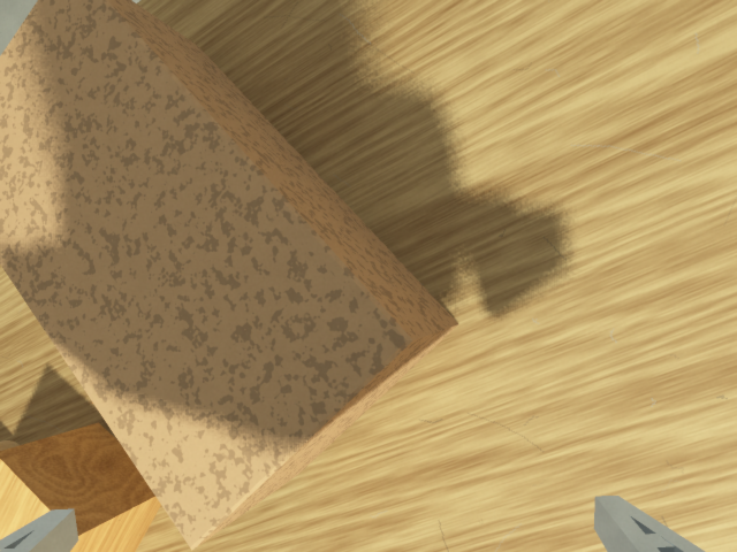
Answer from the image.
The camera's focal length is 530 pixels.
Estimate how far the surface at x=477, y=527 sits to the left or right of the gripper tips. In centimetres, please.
Should be 3.8 centimetres to the right.
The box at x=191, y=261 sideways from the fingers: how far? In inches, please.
Something like 1.4 inches to the left.
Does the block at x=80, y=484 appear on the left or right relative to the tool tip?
From what I can see, left.
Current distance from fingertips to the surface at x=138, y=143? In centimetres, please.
The gap is 10.0 centimetres.
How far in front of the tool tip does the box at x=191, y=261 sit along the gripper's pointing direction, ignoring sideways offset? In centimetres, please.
4.0 centimetres in the pointing direction.
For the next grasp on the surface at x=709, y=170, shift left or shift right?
Looks like right.
